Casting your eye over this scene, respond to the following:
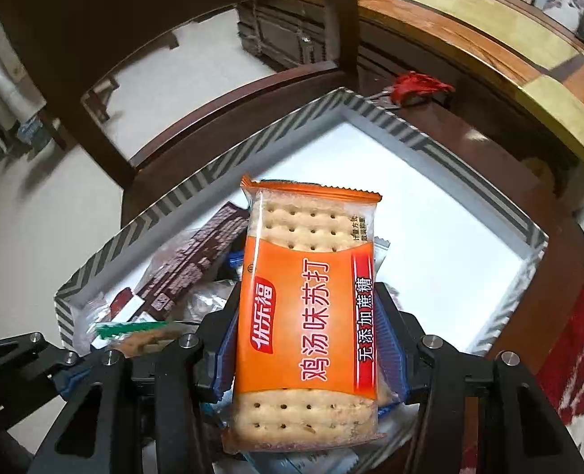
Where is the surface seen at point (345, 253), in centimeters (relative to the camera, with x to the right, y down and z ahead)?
(2.2, 0.7, 11.3)

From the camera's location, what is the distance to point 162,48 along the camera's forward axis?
4.740ft

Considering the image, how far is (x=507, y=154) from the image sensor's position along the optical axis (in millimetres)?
209

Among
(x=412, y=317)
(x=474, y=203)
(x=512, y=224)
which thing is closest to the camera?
(x=412, y=317)

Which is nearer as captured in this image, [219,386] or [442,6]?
[219,386]

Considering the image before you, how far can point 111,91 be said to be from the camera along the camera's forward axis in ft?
4.17

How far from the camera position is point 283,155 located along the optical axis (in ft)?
0.79

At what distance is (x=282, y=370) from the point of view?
9.0 cm

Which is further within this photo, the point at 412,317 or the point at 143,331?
the point at 143,331

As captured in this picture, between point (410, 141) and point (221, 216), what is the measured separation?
0.16 meters

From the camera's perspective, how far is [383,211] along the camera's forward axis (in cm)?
20.2

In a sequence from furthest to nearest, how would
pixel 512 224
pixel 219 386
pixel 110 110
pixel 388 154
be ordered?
1. pixel 110 110
2. pixel 388 154
3. pixel 512 224
4. pixel 219 386

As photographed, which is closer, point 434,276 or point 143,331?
point 143,331

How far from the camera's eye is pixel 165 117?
102.3cm

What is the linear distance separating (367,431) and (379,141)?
0.23 m

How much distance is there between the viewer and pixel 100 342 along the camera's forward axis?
10.8 centimetres

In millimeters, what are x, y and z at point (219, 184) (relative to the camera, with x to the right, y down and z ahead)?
(-61, -43, 221)

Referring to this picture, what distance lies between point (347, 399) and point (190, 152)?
0.887ft

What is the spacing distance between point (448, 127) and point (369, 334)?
9.50 inches

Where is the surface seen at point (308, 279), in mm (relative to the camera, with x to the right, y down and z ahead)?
(6, 16, 106)

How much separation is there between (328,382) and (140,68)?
1.96m

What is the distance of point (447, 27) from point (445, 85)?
0.24m

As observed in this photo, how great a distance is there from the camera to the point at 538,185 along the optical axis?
0.19 metres
